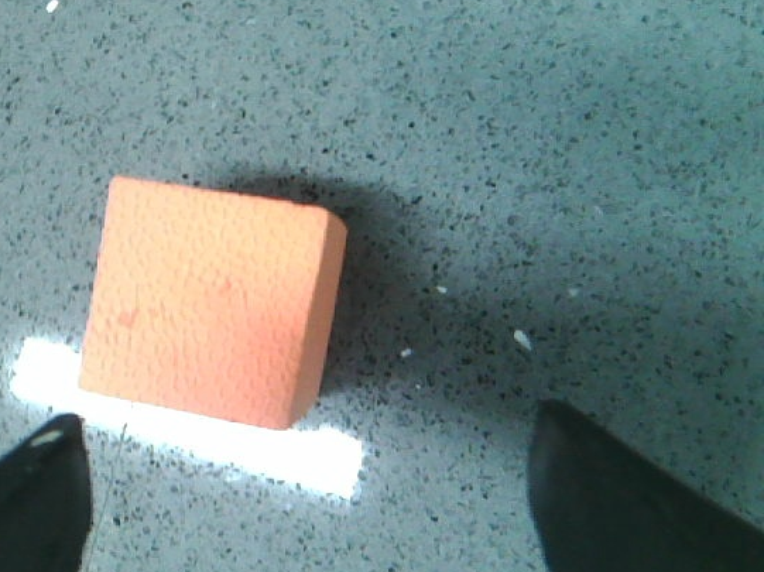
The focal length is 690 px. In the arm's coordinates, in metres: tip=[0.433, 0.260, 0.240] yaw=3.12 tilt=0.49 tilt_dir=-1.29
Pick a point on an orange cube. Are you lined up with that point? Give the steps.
Orange cube: pixel (216, 286)
Going straight down, the gripper lands at: (380, 399)
Offset right in the image ≈ -0.037 m
Offset up in the image ≈ 0.035 m
Image right, in the arm's axes = (cos(yaw), sin(yaw)) = (cos(3.12), sin(3.12)) = (-1.000, 0.022)
Image up, in the arm's axes = (-sin(yaw), cos(yaw)) = (-0.022, -1.000)
Move = offset right × image right + offset up × image up = -0.037 × (-1.000, 0.022) + 0.035 × (-0.022, -1.000) = (0.036, -0.036) m
Goal = tip + move = (0.433, 0.260) + (0.036, -0.036) = (0.469, 0.224) m
Length of the move = √(0.036² + (-0.036)²) = 0.051 m
Lined up (within 0.02 m)? 0.051 ≥ 0.02, so no
